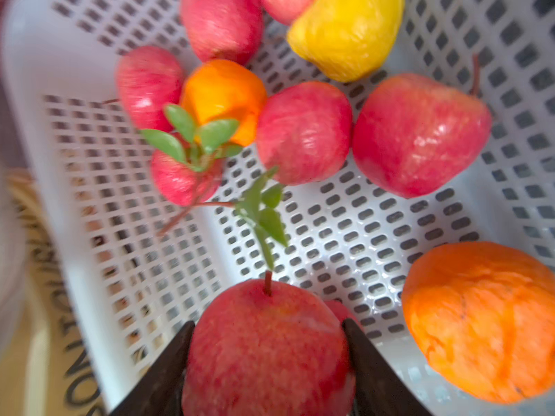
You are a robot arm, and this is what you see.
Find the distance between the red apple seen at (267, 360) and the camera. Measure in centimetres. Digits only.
6.6
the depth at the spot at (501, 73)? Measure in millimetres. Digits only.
108
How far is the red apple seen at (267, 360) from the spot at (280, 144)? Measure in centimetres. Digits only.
9.9
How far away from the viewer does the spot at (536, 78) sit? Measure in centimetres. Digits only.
9.7
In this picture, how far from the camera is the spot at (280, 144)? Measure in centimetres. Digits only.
13.2
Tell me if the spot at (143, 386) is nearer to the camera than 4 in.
yep
